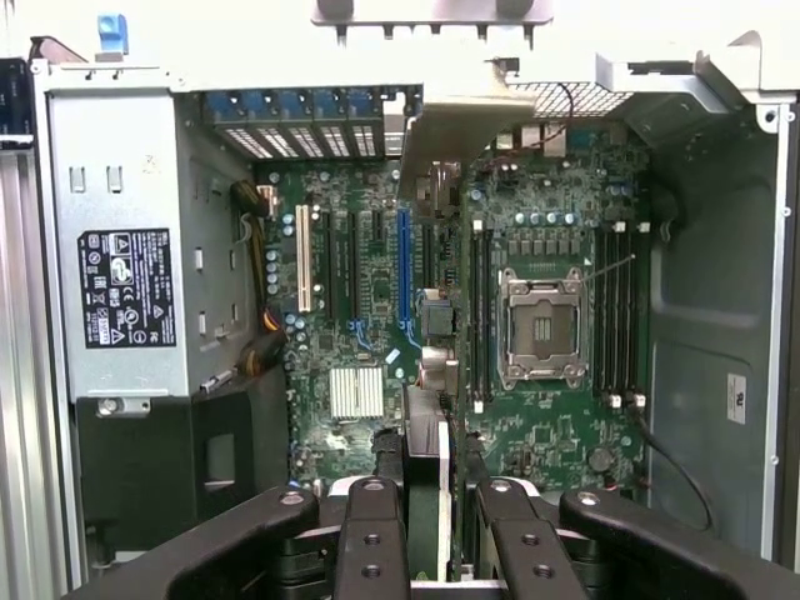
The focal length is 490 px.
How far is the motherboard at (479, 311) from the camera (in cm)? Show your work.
True span ≈ 30.5 cm
Edges: (283, 319), (646, 305)
Span in pixels = √((646 - 283)² + (319 - 305)²) = 363 px
Distance from the camera = focal length · true span / span in pixels = 490 · 30.5 / 363 = 41.2 cm
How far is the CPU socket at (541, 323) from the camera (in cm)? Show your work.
True span ≈ 8.3 cm
Edges: (541, 281), (543, 379)
Span in pixels = √((543 - 541)² + (379 - 281)²) = 98 px
Distance from the camera = focal length · true span / span in pixels = 490 · 8.3 / 98 = 41.5 cm
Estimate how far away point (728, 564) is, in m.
0.079
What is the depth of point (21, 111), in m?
0.412
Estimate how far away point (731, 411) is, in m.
0.315
